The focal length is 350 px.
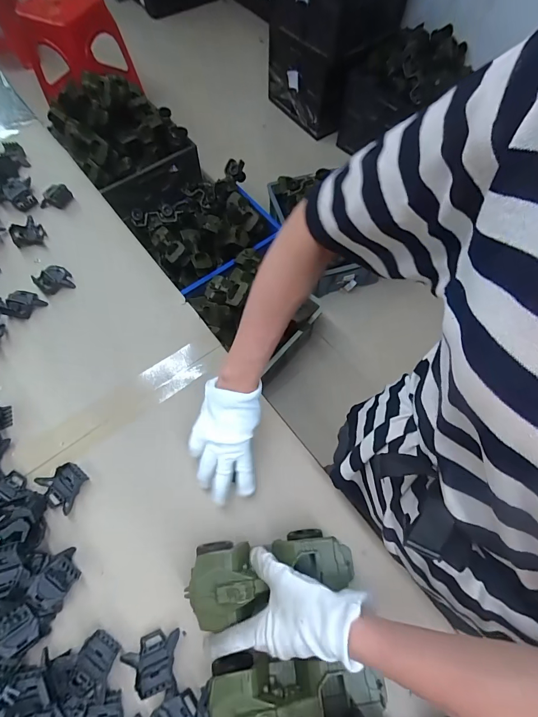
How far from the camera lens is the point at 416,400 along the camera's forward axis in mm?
341

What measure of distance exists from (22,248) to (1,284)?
0.080 meters

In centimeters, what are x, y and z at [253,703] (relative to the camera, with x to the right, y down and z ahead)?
(-1.6, 34.7, 35.5)

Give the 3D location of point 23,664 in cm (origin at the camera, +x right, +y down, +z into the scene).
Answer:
(-28.2, 35.2, 40.5)

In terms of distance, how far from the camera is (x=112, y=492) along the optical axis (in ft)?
1.620

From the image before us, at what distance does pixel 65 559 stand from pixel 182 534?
0.467 feet

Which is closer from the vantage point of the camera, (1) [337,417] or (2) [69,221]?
(2) [69,221]

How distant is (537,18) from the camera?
1.497 metres

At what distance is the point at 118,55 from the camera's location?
5.213 ft

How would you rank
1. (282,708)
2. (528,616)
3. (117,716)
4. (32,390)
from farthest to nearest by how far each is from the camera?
(32,390)
(117,716)
(282,708)
(528,616)

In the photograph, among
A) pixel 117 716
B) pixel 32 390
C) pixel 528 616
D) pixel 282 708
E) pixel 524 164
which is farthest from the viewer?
pixel 32 390

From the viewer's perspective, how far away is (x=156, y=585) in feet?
1.471

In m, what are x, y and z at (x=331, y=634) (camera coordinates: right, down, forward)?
(0.057, 0.252, 0.322)

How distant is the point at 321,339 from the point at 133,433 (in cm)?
94.4

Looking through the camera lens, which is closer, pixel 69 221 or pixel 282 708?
pixel 282 708

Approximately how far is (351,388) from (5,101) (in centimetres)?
130.1

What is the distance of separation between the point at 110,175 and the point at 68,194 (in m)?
0.631

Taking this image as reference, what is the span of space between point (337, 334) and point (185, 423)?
3.031 feet

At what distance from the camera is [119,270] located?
0.644 m

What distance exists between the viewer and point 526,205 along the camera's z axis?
0.180m

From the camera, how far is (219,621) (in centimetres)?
38.1

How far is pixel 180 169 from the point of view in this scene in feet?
4.314

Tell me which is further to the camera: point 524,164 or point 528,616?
point 528,616
